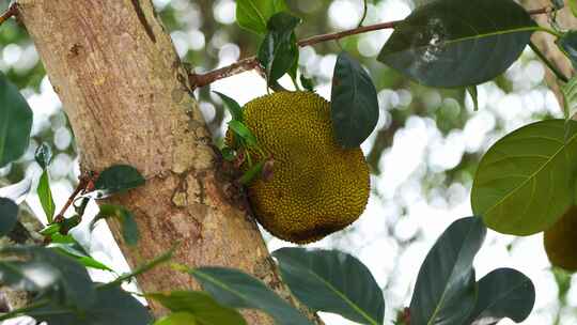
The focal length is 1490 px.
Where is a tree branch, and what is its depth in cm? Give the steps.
Position in the image: (307, 42)
Opposite edges: (188, 77), (550, 6)
Size in the image = sqrt((550 - 188)^2 + (77 - 6)^2) = 369 px
Real size ≈ 56.1 cm
Depth = focal length * real size / size in the image = 1490 * 56.1 / 369 = 226.5 cm
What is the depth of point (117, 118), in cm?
211.7
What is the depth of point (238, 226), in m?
2.124
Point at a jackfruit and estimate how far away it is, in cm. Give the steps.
Position in the image: (302, 168)
Opposite edges: (276, 92), (327, 234)
Size in the image = sqrt((327 - 276)^2 + (234 - 92)^2) = 151 px
Real size ≈ 23.3 cm
Depth = focal length * real size / size in the image = 1490 * 23.3 / 151 = 229.9 cm
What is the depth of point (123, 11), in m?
2.172
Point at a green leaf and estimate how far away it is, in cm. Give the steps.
Position in the image: (353, 102)
Opposite edges: (347, 53), (356, 146)
Size in the image = sqrt((356 - 347)^2 + (146 - 53)^2) = 93 px
Real size ≈ 13.9 cm
Depth = focal length * real size / size in the image = 1490 * 13.9 / 93 = 222.7 cm
